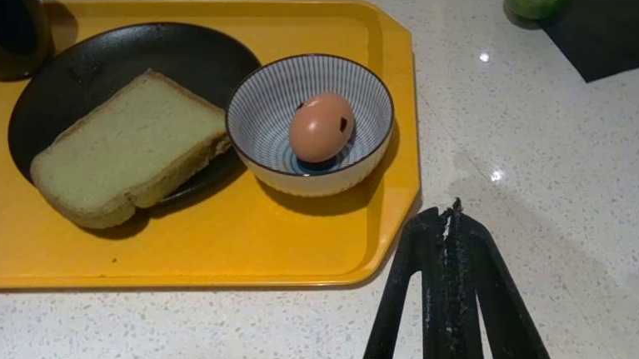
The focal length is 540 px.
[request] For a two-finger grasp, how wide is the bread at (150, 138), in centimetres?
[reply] 12.8 cm
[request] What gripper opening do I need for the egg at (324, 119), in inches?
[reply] 2.0 in
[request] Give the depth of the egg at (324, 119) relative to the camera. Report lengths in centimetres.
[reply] 37.7 cm
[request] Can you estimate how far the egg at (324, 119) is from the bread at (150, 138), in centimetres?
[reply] 13.0 cm
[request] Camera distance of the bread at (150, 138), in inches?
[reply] 15.4 in
